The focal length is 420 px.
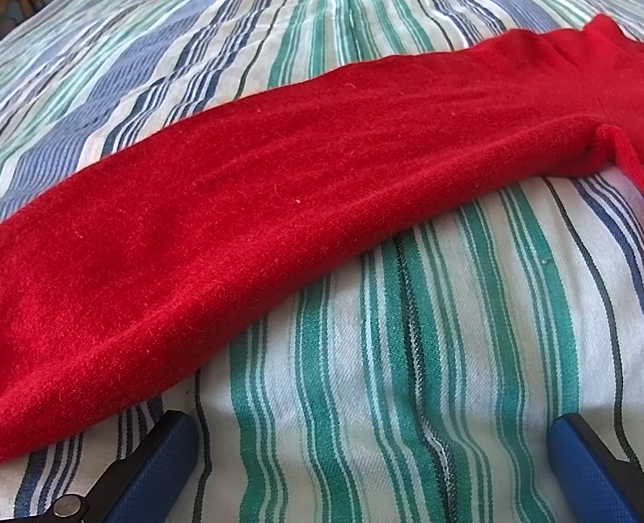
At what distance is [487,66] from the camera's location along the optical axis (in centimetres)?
19.6

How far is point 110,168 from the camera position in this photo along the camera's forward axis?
5.54 inches

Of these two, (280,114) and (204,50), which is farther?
(204,50)

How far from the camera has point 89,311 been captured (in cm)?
10.2

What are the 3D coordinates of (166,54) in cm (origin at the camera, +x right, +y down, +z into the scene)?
(-11.1, -14.3, 24.7)

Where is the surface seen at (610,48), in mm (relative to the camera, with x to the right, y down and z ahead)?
(205, -165, 220)

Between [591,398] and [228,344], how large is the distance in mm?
92

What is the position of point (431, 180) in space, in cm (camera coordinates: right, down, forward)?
(3.2, -2.5, 11.8)

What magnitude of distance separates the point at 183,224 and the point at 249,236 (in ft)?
0.076

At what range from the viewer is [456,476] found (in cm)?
7.4

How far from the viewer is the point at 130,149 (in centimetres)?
14.7

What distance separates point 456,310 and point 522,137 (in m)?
0.072

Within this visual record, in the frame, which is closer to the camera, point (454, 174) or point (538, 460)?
point (538, 460)

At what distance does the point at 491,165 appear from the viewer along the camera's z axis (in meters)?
0.121

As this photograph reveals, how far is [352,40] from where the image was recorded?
22.7 cm

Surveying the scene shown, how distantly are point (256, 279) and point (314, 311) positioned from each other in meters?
0.017

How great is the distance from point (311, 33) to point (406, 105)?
0.407ft

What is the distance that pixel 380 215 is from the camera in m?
0.112

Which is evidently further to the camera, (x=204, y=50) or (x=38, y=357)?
(x=204, y=50)

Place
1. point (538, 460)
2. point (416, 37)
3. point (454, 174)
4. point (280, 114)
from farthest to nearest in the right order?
1. point (416, 37)
2. point (280, 114)
3. point (454, 174)
4. point (538, 460)

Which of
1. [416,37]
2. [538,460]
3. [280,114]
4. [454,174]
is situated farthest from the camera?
[416,37]

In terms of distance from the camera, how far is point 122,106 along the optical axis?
191 mm

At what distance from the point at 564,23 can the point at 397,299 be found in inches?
13.31
